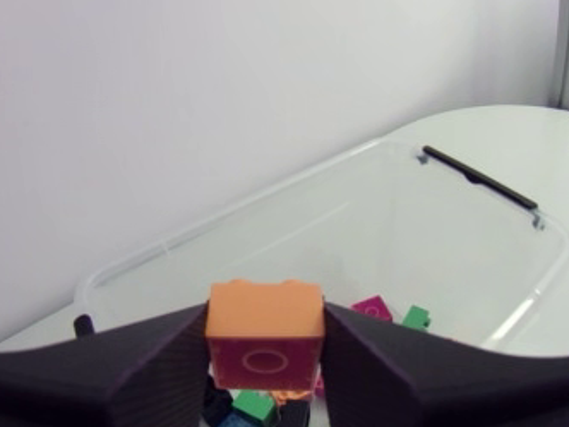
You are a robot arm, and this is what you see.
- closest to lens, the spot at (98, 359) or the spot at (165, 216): The spot at (98, 359).
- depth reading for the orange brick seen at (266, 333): 9.7 cm.
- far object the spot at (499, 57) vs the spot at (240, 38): The spot at (499, 57).
